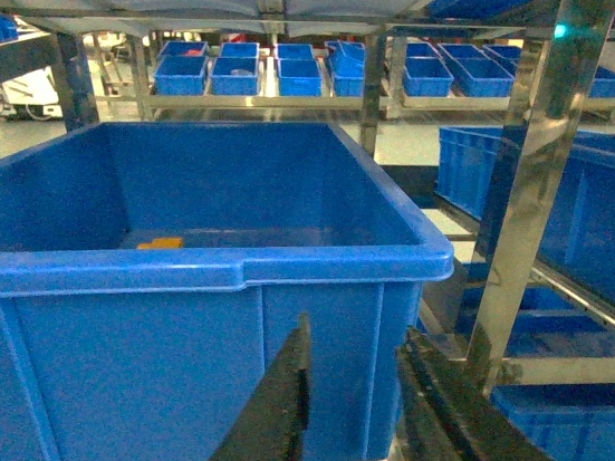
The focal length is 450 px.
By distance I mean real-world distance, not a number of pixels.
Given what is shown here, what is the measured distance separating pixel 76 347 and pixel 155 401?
2.21 inches

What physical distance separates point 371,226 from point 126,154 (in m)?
0.44

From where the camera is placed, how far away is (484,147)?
2.811 ft

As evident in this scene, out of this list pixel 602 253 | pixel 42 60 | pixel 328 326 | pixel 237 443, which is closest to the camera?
pixel 237 443

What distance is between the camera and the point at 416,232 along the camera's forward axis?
26.9cm

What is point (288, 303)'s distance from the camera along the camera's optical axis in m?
0.24

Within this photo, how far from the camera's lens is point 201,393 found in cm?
26.7

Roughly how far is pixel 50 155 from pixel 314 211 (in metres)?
0.36

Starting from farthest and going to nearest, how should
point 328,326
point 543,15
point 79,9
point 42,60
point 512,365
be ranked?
point 42,60
point 79,9
point 512,365
point 543,15
point 328,326

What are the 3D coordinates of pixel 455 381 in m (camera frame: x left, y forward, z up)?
(-0.026, 0.079, -0.027)

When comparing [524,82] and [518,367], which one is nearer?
[524,82]

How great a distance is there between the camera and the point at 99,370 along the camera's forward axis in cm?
25.5

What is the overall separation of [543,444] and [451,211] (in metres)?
0.52

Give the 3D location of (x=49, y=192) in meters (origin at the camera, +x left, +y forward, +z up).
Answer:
(0.277, 0.487, 0.041)

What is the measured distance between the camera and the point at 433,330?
20.33 inches

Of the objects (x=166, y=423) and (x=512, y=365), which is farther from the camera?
(x=512, y=365)

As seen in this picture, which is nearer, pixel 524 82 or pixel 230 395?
pixel 230 395

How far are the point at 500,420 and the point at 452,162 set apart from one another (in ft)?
3.34

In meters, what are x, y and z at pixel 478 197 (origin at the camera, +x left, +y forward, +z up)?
(-0.339, 0.891, 0.067)

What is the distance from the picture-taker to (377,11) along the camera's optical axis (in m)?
0.69

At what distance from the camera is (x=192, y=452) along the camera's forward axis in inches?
11.33

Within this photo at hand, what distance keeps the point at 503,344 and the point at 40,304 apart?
0.38 meters

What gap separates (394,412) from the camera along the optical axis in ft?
0.96
